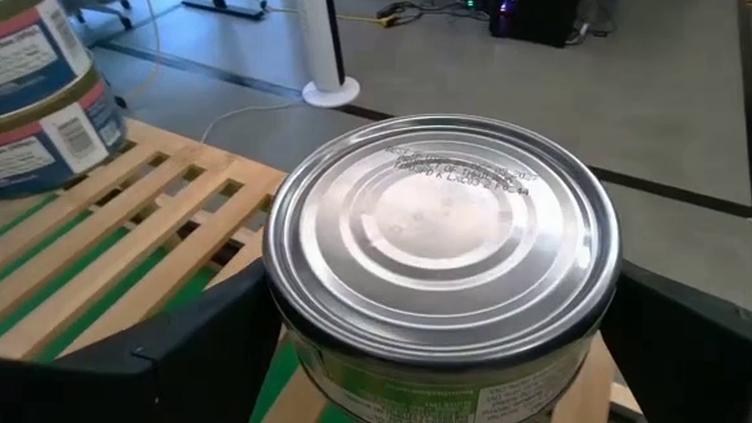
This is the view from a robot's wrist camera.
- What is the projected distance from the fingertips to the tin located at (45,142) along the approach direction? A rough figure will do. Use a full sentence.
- The forward offset of the tin located at (45,142) from the gripper's fingertips along the gripper's pointing direction is 10 cm.
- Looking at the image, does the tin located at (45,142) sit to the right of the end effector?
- no
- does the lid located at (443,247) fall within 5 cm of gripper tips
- yes
